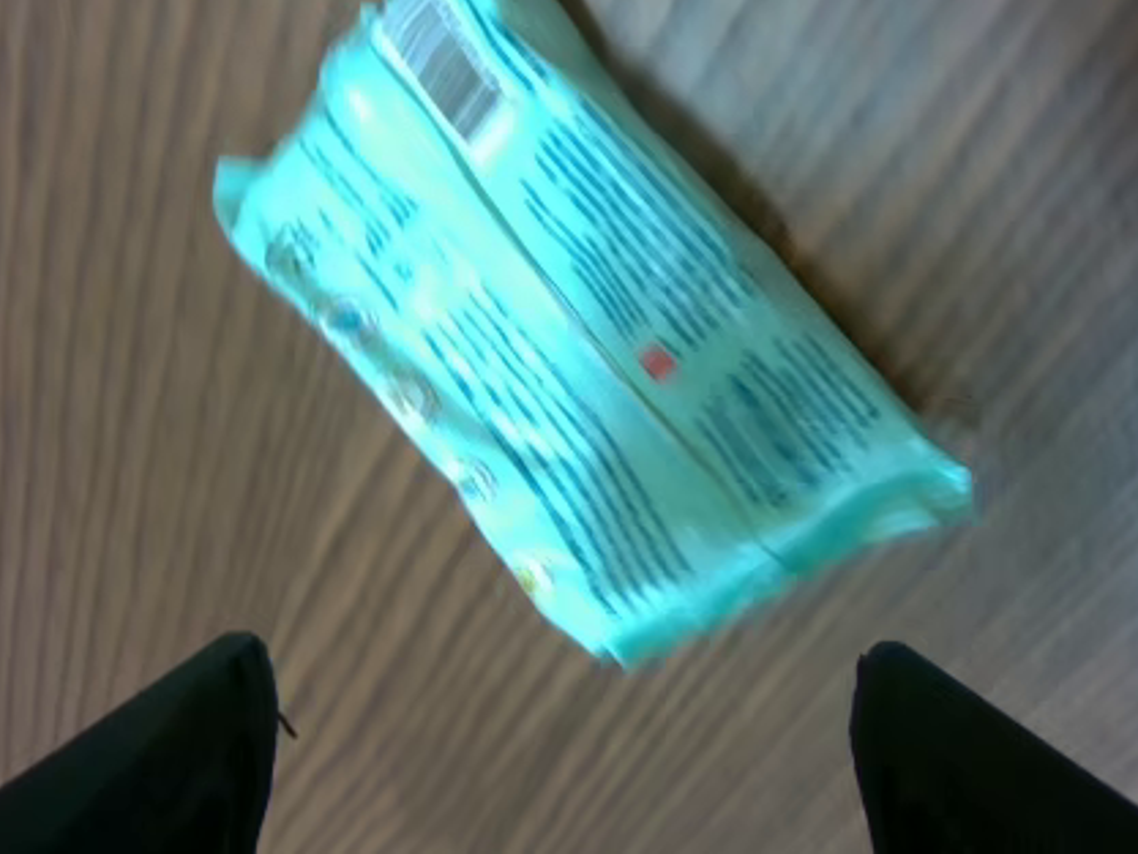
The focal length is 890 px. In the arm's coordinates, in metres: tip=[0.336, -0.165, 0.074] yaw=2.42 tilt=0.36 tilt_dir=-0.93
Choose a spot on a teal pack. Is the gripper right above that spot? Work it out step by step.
Teal pack: pixel (678, 448)
Spot straight below the gripper: (684, 475)
Offset right in the picture: about -0.001 m
Offset up in the picture: about 0.004 m
Picture right, in the arm's axes = (cos(yaw), sin(yaw)) = (cos(2.42), sin(2.42)) = (-0.751, 0.661)
Picture up, in the arm's axes = (-sin(yaw), cos(yaw)) = (-0.661, -0.751)
Move = offset right * picture right + offset up * picture up = -0.001 * (-0.751, 0.661) + 0.004 * (-0.661, -0.751) = (-0.002, -0.004) m
Goal = tip + move = (0.336, -0.165) + (-0.002, -0.004) = (0.334, -0.169) m
Length of the move = sqrt((-0.002)^2 + (-0.004)^2) = 0.004 m
Lined up (within 0.02 m)? 0.004 < 0.02, so yes
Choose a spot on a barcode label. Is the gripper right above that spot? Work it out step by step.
Barcode label: pixel (424, 31)
Spot straight below the gripper: (684, 475)
Offset right in the picture: about -0.046 m
Offset up in the picture: about 0.066 m
Picture right, in the arm's axes = (cos(yaw), sin(yaw)) = (cos(2.42), sin(2.42)) = (-0.751, 0.661)
Picture up, in the arm's axes = (-sin(yaw), cos(yaw)) = (-0.661, -0.751)
Move = offset right * picture right + offset up * picture up = -0.046 * (-0.751, 0.661) + 0.066 * (-0.661, -0.751) = (-0.009, -0.080) m
Goal = tip + move = (0.336, -0.165) + (-0.009, -0.080) = (0.327, -0.245) m
Length of the move = sqrt((-0.009)^2 + (-0.080)^2) = 0.081 m
Lined up (within 0.02 m)? 0.081 >= 0.02, so no
